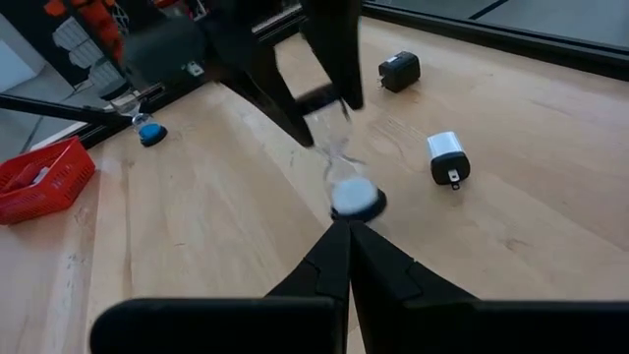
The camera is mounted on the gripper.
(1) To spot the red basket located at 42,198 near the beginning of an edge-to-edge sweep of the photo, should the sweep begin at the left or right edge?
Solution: left
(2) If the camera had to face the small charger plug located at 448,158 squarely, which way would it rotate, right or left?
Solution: right
